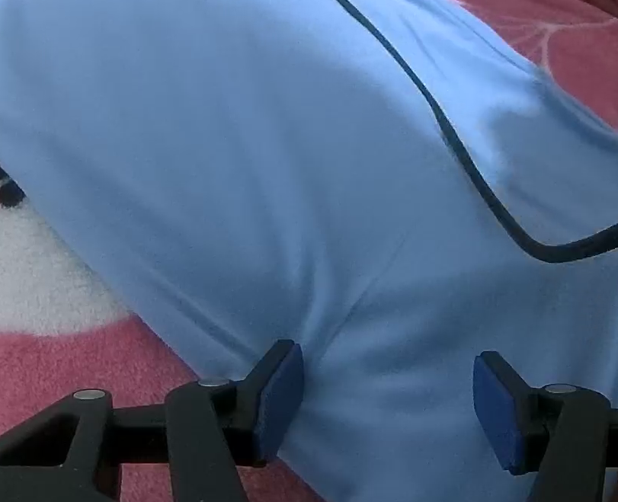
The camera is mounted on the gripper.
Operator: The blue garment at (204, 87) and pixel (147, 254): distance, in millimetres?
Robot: Best guess: 77 mm.
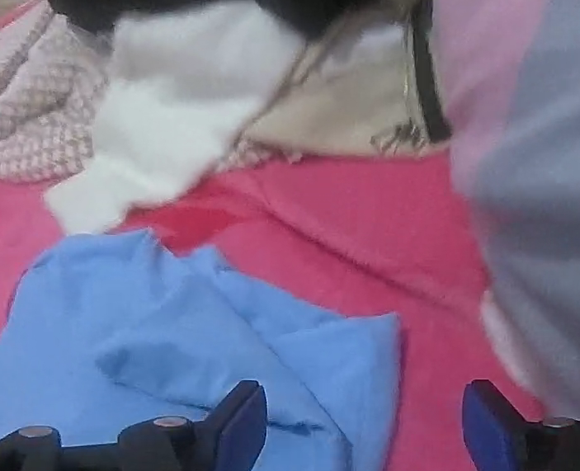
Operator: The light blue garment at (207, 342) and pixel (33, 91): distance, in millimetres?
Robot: Best guess: 331 mm.
